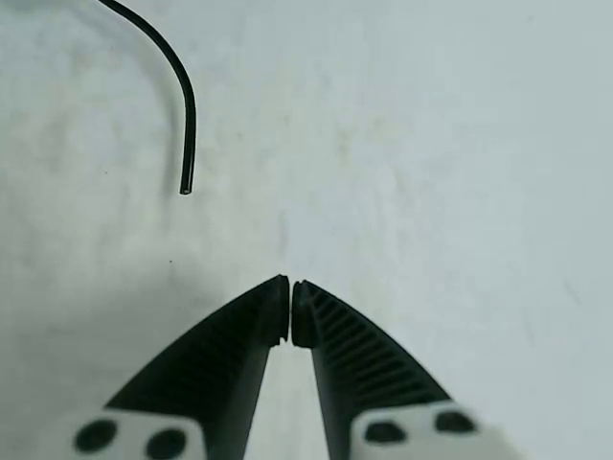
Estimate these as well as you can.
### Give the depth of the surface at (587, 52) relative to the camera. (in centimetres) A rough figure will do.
26 centimetres

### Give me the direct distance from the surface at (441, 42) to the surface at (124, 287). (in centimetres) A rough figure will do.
21 centimetres

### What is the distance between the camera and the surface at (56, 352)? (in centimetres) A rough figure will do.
16 centimetres

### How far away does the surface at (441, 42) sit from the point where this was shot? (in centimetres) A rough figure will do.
25 centimetres

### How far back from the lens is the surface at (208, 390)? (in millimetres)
87 millimetres

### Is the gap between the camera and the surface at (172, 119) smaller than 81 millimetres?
No

